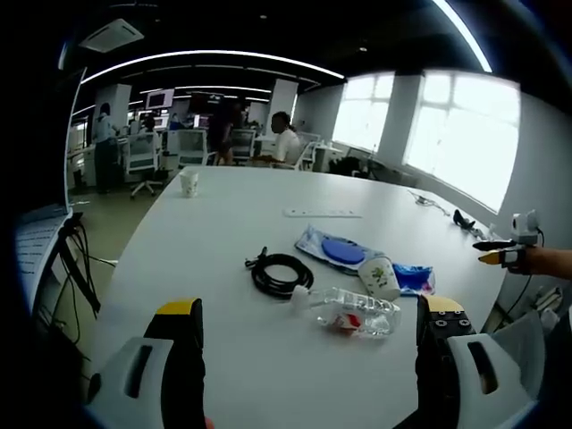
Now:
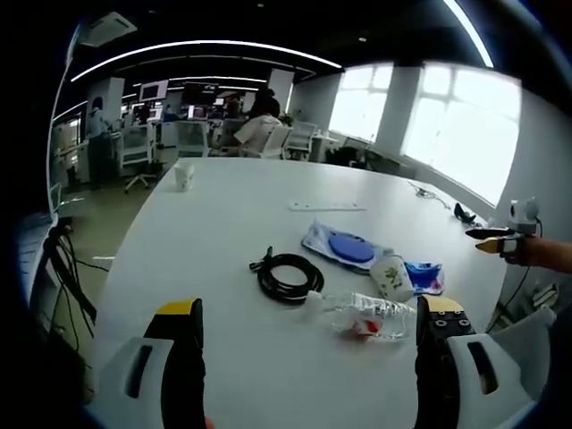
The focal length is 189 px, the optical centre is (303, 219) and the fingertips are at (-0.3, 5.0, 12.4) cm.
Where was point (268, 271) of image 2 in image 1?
[262, 269]
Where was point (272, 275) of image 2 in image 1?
[265, 273]
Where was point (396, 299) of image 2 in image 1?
[382, 297]
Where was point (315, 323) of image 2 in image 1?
[303, 317]
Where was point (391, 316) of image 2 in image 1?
[373, 312]
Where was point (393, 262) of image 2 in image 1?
[379, 262]
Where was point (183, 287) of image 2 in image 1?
[184, 284]
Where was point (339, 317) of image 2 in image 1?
[324, 312]
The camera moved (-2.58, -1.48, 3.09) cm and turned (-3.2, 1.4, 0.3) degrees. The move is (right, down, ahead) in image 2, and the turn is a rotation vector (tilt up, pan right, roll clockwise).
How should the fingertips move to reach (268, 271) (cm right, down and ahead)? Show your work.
Same point in image 1: (262, 269)
Lens distortion: too large to triangulate
Depth ≈ 31.1 cm
Right of the camera ≈ -6.0 cm
Down from the camera ≈ 8.8 cm
Offset = (right, down, depth) - fingertips = (-6.0, 8.8, 31.1) - (-0.3, 5.0, 12.4) = (-5.7, 3.8, 18.7) cm
Would the fingertips close on that exact spot? no
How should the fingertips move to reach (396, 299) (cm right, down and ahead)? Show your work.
Same point in image 1: (382, 297)
Lens distortion: too large to triangulate
Depth ≈ 27.9 cm
Right of the camera ≈ 16.0 cm
Down from the camera ≈ 13.9 cm
Offset = (right, down, depth) - fingertips = (16.0, 13.9, 27.9) - (-0.3, 5.0, 12.4) = (16.3, 8.9, 15.5) cm
Would the fingertips close on that exact spot? no
